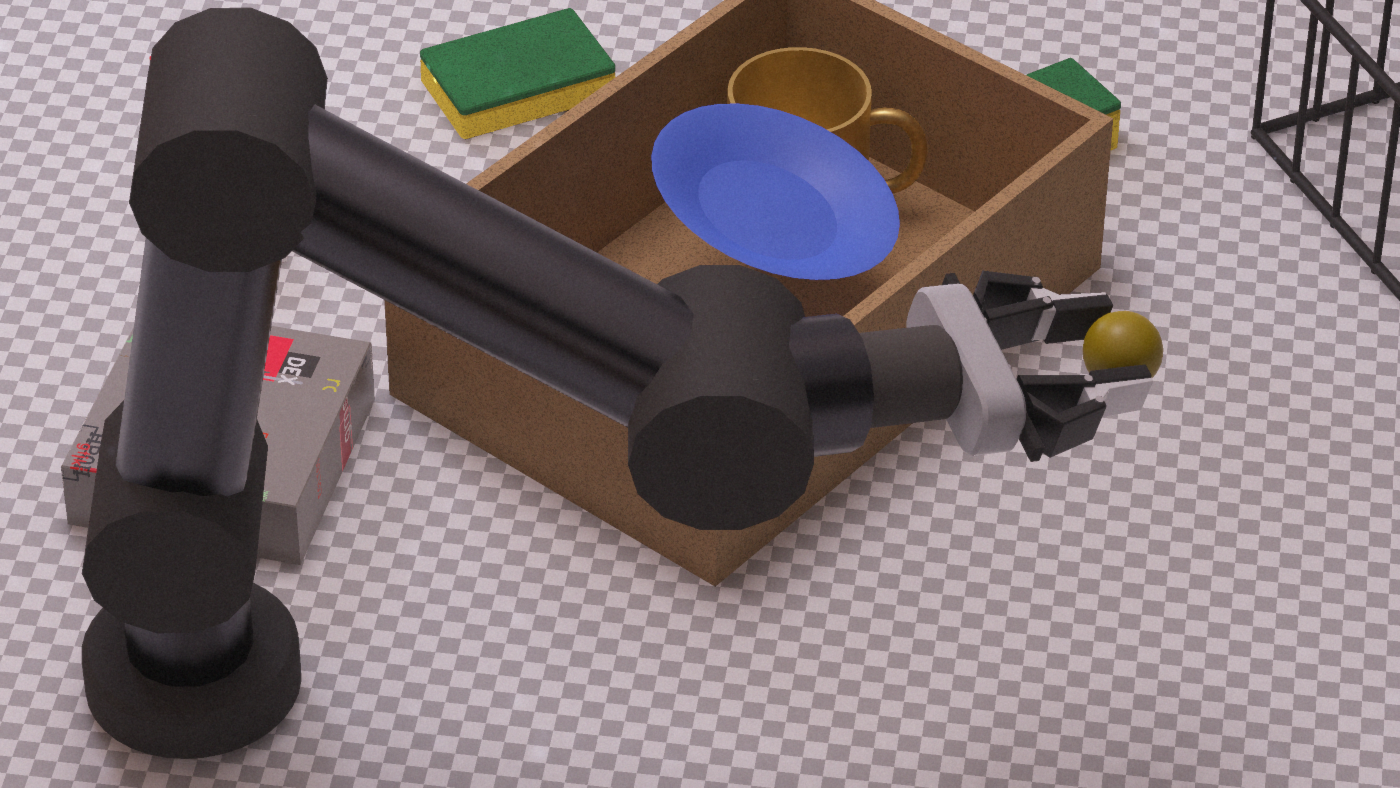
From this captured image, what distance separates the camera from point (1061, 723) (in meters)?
2.500

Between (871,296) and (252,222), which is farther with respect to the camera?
(871,296)

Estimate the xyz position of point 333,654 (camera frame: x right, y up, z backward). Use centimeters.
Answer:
(-21.0, -15.0, -253.8)

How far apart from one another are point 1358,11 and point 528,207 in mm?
639

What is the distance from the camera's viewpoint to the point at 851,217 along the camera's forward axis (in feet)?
8.867

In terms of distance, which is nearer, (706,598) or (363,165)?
(363,165)

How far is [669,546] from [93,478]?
339 mm

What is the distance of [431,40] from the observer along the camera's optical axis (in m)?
2.973

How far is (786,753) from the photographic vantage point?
248.2 cm

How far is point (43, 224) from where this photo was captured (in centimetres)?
282.6

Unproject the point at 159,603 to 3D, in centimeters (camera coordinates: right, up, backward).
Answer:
(-29.4, -11.4, -240.5)

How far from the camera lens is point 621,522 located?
2611 millimetres

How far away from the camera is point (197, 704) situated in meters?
2.459

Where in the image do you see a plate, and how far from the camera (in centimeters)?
(775,191), 270.5 centimeters

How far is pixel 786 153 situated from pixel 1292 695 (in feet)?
1.565

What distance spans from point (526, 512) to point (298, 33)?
45.1 centimetres

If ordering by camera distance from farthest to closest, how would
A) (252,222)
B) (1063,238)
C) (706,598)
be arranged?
1. (1063,238)
2. (706,598)
3. (252,222)

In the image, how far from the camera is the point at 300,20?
2.989 meters
